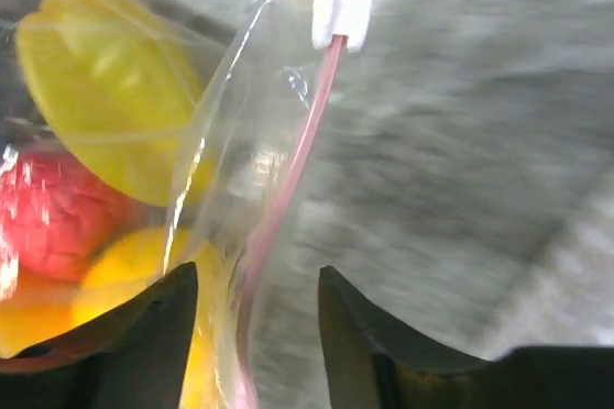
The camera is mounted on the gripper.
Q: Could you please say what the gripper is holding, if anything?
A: Nothing gripped; its fingers are apart
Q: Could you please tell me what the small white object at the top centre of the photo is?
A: A bag's zipper slider
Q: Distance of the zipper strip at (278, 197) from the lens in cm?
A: 20.9 cm.
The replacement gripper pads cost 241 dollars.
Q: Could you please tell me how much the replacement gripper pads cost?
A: The replacement gripper pads cost 241 dollars.
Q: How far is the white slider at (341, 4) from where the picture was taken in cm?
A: 17.3 cm.
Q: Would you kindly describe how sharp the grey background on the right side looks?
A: Blurry and out of focus
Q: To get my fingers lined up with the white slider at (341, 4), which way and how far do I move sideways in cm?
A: Right 3.3 cm.
